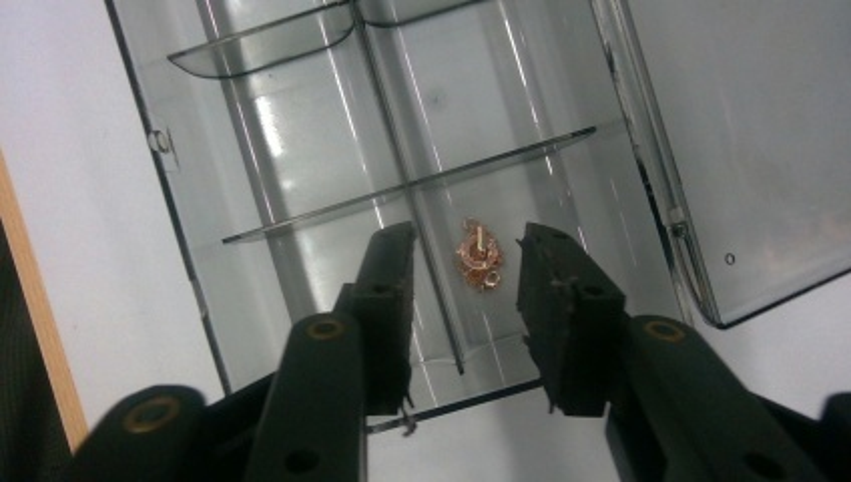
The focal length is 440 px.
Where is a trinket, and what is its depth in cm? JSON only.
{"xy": [478, 256], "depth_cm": 15.4}
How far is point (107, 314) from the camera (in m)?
0.16
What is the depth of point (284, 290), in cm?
15.7
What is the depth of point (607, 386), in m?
0.07
